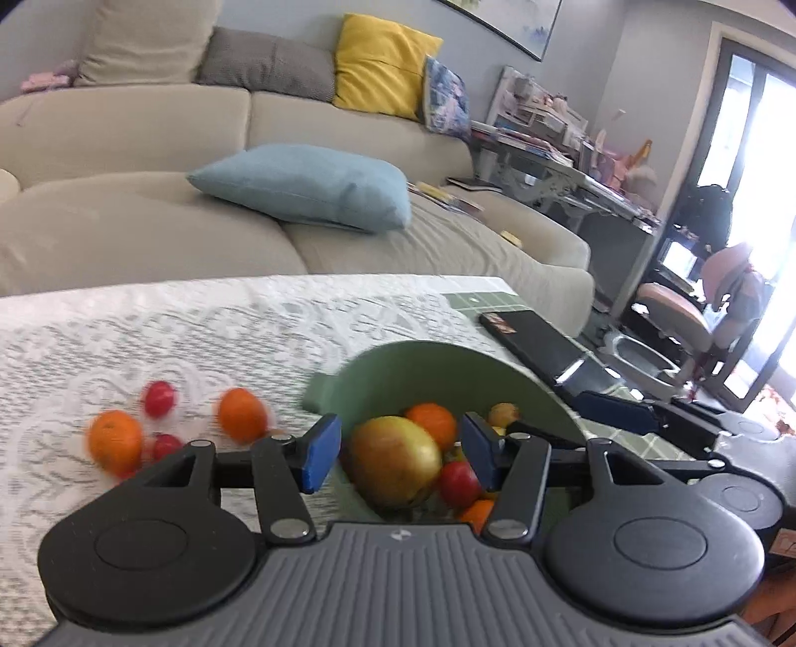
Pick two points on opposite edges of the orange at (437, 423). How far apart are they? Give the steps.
Real span: about 4.3 cm
Opposite edges: (417, 404), (455, 440)
Apparent span = sqrt((455 - 417)^2 + (440 - 404)^2) = 52 px
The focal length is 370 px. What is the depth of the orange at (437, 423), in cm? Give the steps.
Depth = focal length * real span / apparent span = 370 * 4.3 / 52 = 30.6 cm
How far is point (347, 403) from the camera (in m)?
0.249
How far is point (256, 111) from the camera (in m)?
0.969
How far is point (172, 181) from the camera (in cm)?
68.1
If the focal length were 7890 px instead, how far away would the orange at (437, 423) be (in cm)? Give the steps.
Depth = focal length * real span / apparent span = 7890 * 4.3 / 52 = 652.4 cm
